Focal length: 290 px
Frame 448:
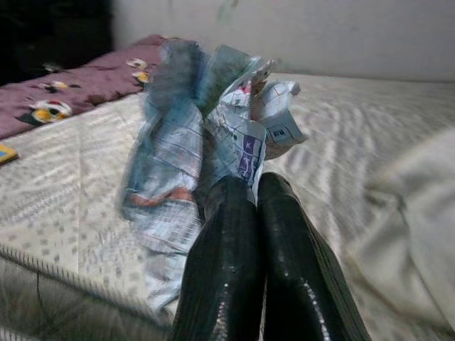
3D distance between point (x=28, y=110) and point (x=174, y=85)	73.5 cm.
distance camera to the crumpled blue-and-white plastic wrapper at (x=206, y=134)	12.4 cm.
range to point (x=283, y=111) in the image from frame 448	11.2 cm.
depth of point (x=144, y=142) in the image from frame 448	13.3 cm.
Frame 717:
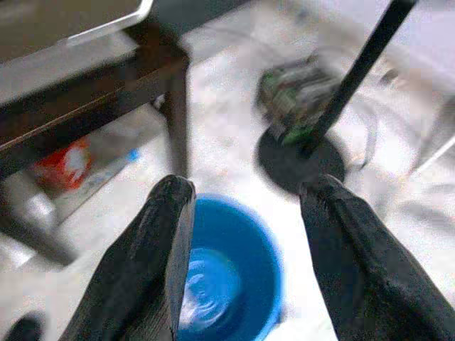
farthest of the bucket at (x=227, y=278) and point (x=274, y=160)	Point (x=274, y=160).
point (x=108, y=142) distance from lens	84.7 cm.
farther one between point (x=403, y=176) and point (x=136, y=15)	Point (x=403, y=176).
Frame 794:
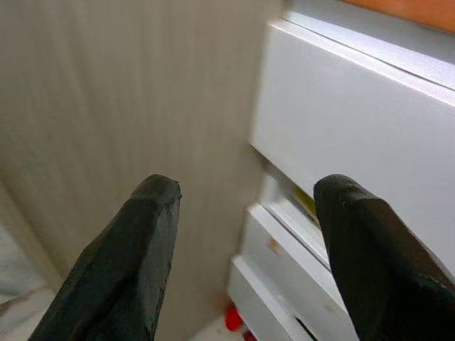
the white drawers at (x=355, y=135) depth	24.8 cm.
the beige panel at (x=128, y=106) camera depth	23.8 cm.
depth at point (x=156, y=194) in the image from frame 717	8.2 cm.
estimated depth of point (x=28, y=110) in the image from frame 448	69.6 cm.
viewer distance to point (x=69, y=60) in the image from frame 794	19.1 cm.
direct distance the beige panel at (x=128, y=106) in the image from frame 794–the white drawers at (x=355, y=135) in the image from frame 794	19.4 cm.
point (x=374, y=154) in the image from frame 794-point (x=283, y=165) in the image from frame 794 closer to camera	Point (x=374, y=154) in the image from frame 794.
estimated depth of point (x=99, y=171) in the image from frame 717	80.4 cm.
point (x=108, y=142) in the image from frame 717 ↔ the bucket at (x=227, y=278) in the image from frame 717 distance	51.3 cm.
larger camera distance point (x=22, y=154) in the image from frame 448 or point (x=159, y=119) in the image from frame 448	Point (x=22, y=154) in the image from frame 448.
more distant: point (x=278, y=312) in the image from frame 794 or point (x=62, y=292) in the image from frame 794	Point (x=278, y=312) in the image from frame 794.
